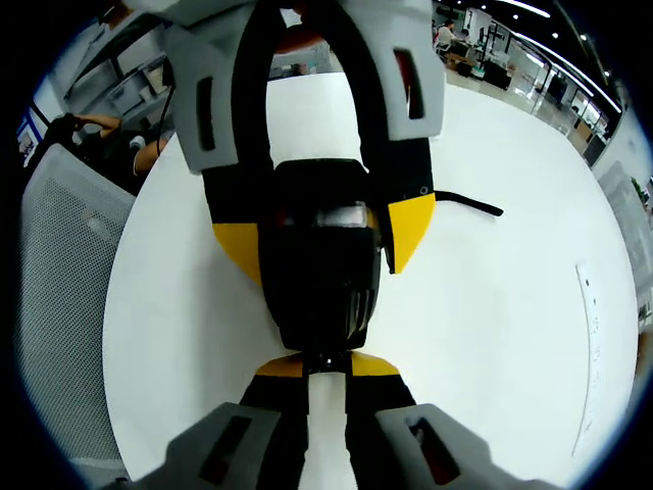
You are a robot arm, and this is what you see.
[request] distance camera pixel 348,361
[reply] 9.2 cm
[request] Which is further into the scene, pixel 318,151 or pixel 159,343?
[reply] pixel 318,151
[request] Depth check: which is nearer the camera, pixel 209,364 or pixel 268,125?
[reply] pixel 209,364
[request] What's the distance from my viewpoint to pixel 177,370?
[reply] 11.9 cm
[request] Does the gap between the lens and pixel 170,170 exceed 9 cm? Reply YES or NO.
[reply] YES
